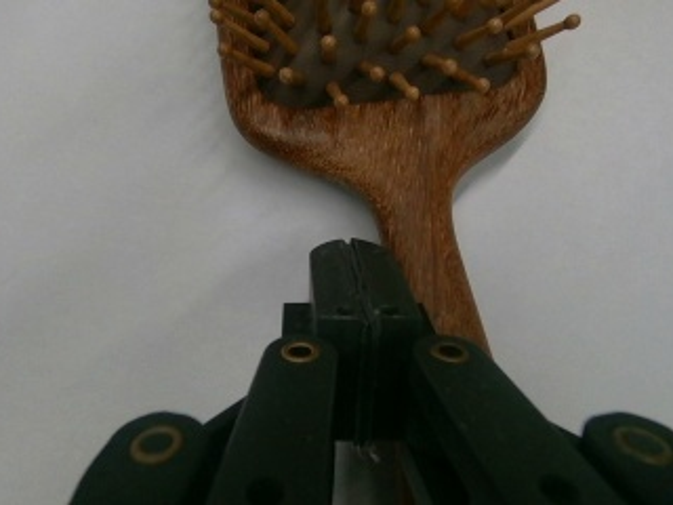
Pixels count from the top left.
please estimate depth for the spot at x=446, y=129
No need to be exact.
112 mm
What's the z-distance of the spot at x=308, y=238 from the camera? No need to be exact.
117 mm
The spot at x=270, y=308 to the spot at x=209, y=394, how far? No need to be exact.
25 mm
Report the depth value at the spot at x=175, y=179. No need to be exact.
119 mm
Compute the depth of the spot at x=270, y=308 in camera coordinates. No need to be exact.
112 mm
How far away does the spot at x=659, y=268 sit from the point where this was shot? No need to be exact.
122 mm
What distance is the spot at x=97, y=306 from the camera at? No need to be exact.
109 mm
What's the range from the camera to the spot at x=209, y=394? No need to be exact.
105 mm
